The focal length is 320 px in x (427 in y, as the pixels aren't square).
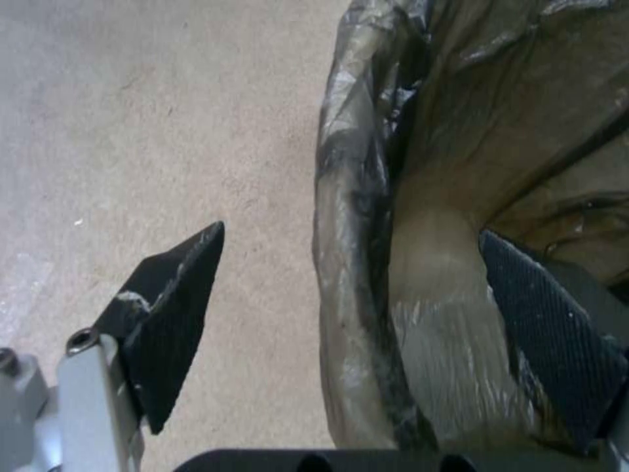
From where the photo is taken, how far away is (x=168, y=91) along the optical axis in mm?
435

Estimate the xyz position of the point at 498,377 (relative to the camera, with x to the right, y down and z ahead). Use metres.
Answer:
(0.178, 0.098, 0.313)

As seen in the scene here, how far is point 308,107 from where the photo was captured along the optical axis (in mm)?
427

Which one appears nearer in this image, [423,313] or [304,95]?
[423,313]

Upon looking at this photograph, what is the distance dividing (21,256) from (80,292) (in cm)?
8.0

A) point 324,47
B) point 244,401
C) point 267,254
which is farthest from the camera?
point 324,47

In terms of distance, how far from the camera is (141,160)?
39.7 centimetres

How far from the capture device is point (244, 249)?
358 mm

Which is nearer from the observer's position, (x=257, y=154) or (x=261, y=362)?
(x=261, y=362)

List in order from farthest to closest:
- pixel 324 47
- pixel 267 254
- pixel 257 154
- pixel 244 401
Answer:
pixel 324 47 > pixel 257 154 > pixel 267 254 > pixel 244 401

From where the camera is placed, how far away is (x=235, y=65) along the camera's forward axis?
44.9 centimetres

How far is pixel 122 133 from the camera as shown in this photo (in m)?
0.411

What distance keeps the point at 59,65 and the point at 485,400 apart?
612 mm

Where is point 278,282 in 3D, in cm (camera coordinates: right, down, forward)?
(-3.9, 3.2, 34.6)

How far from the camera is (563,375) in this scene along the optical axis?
0.083m

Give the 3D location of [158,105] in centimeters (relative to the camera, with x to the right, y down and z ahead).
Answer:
(-20.8, -13.7, 42.6)

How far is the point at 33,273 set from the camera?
13.62 inches

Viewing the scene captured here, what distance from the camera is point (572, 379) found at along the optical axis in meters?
0.080

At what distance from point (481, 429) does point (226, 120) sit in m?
0.386

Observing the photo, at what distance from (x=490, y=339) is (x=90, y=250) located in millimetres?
432

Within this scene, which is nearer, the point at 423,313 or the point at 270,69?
the point at 423,313

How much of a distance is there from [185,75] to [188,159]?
108 millimetres

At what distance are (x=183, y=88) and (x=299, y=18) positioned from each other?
0.185 metres
